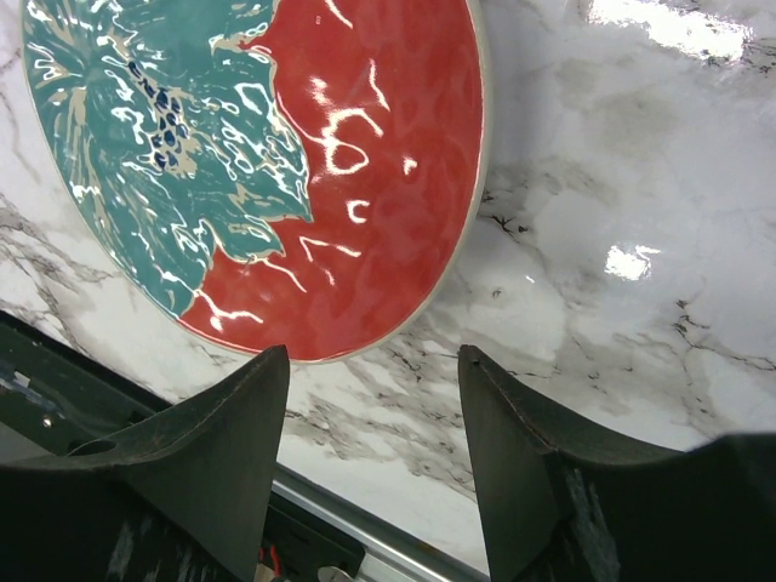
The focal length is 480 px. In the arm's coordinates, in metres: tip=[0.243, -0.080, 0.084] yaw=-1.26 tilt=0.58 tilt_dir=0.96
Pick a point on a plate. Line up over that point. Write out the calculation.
Plate: pixel (273, 160)
Going straight down, the gripper lands at: (419, 297)
Offset right in the image ≈ -0.072 m
Offset up in the image ≈ 0.048 m
Image right, in the arm's axes = (cos(yaw), sin(yaw)) = (cos(-1.26), sin(-1.26)) = (0.306, -0.952)
Image up, in the arm's axes = (-sin(yaw), cos(yaw)) = (0.952, 0.306)
Move = offset right · image right + offset up · image up = -0.072 · (0.306, -0.952) + 0.048 · (0.952, 0.306) = (0.024, 0.083) m
New position = tip + move = (0.243, -0.080) + (0.024, 0.083) = (0.267, 0.003) m
Distance to move = √(0.024² + 0.083²) = 0.086 m
Lined up before moving (within 0.02 m)? 0.086 ≥ 0.02, so no
